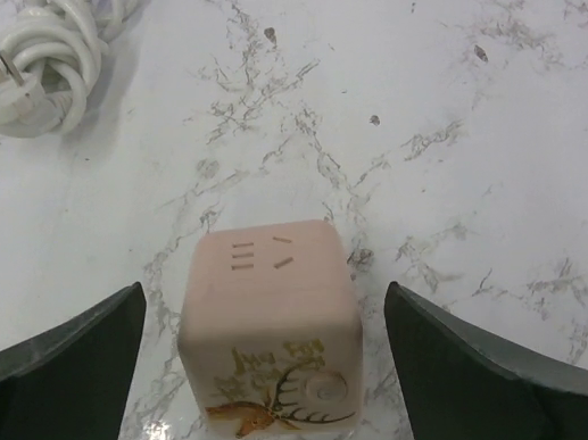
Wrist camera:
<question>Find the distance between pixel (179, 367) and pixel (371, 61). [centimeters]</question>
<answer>approximately 20.5 cm</answer>
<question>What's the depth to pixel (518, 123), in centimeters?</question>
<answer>approximately 24.7 cm</answer>
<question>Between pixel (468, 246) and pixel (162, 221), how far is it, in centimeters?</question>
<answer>approximately 15.3 cm</answer>
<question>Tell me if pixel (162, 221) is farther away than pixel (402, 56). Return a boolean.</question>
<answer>false</answer>
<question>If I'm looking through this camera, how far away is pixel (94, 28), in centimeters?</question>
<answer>approximately 25.4 cm</answer>
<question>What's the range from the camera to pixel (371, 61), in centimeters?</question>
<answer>approximately 27.4 cm</answer>
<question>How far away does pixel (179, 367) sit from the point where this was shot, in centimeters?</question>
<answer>approximately 19.5 cm</answer>
